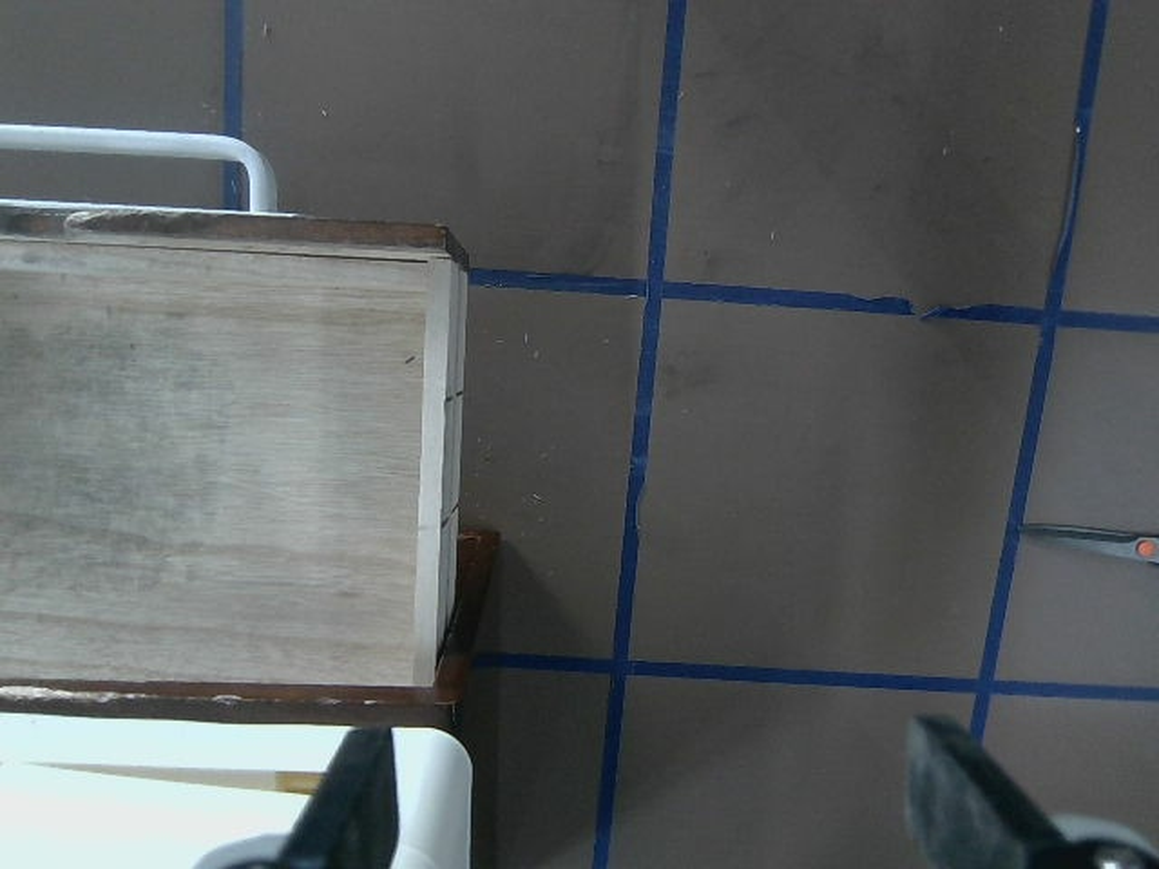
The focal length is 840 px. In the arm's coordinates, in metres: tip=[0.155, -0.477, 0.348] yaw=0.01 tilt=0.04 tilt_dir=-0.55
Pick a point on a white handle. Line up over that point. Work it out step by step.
White handle: at (19, 136)
Going straight down, the gripper lands at: (586, 460)
Gap right in the picture ≈ -0.230 m
Gap up in the picture ≈ 0.161 m
Picture right, in the arm's axes = (cos(yaw), sin(yaw)) = (cos(0.01), sin(0.01)) = (1.000, 0.010)
Picture up, in the arm's axes = (-sin(yaw), cos(yaw)) = (-0.010, 1.000)
Move = gap right * picture right + gap up * picture up = -0.230 * (1.000, 0.010) + 0.161 * (-0.010, 1.000) = (-0.232, 0.159) m
New position = tip + move = (0.155, -0.477) + (-0.232, 0.159) = (-0.077, -0.318) m
Length of the move = sqrt((-0.232)^2 + 0.159^2) = 0.281 m
Lined up before the move (within 0.02 m)? 0.281 >= 0.02, so no
